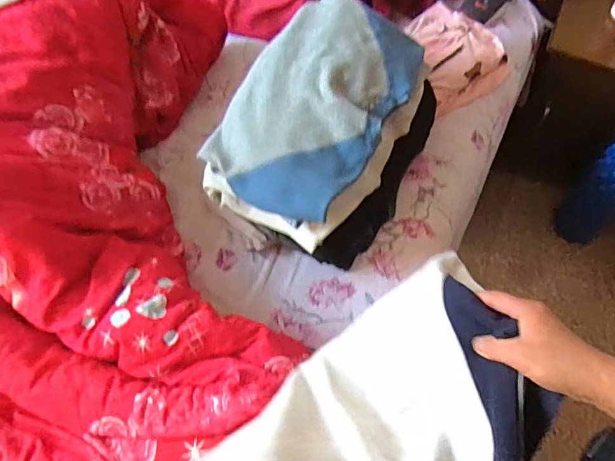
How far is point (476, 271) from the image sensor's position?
1.212m

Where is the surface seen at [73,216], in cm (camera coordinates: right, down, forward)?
(-34.2, -2.0, 70.3)

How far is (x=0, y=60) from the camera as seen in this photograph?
0.741 meters

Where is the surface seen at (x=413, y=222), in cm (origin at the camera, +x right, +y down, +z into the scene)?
(19.5, -1.4, 82.7)

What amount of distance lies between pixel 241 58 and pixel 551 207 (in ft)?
3.011

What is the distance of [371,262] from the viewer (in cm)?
80.6

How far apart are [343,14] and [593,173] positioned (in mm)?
805

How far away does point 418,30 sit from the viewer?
94.1cm

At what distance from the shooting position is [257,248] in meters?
0.811

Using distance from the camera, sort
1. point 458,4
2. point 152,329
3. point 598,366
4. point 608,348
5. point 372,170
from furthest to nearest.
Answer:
1. point 608,348
2. point 458,4
3. point 372,170
4. point 152,329
5. point 598,366

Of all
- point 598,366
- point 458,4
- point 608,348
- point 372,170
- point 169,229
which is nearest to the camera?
point 598,366

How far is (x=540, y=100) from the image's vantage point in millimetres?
1105

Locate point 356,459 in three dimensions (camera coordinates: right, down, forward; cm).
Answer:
(4.6, 21.6, 42.1)

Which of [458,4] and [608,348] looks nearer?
[458,4]

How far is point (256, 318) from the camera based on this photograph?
0.785 metres

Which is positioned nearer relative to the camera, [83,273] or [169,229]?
[83,273]

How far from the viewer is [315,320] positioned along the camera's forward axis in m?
0.778

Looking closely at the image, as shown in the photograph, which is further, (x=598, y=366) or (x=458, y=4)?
(x=458, y=4)

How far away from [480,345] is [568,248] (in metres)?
1.012

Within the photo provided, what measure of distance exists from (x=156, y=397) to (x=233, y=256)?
27.8cm

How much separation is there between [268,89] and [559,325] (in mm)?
558

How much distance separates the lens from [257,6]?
101.5 cm

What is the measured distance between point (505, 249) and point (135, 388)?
1.081 meters
